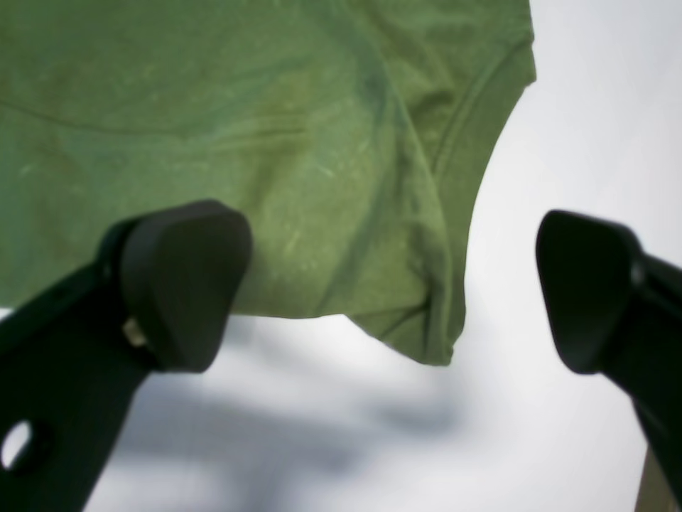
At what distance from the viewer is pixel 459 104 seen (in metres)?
0.21

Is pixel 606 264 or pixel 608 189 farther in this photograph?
pixel 608 189

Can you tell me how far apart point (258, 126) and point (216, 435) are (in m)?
0.15

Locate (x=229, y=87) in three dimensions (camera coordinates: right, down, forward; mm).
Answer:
(-51, -78, 187)

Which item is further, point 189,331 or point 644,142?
point 644,142

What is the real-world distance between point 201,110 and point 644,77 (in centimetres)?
27.7

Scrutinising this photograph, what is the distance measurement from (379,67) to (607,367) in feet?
0.57

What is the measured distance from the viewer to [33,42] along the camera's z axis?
0.18 metres

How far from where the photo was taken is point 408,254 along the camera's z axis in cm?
19.7

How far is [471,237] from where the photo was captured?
0.22 m

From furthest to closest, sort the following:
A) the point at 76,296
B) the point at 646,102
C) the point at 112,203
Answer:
the point at 646,102, the point at 112,203, the point at 76,296

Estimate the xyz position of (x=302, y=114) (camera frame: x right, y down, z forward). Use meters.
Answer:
(-0.018, -0.068, 0.191)

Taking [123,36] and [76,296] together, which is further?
[123,36]

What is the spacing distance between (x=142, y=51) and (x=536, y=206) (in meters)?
0.22

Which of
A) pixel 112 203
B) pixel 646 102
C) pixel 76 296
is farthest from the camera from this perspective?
pixel 646 102

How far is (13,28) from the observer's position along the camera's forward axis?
0.574ft

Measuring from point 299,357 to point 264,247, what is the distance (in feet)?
0.19

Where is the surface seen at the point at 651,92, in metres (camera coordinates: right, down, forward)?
(0.209, -0.110, 0.240)

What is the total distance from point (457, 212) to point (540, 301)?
0.08 m

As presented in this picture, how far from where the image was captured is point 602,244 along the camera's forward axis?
0.07m

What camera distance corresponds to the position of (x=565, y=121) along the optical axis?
0.23 m

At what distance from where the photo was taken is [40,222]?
0.565 feet

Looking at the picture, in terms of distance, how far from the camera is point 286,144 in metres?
0.19
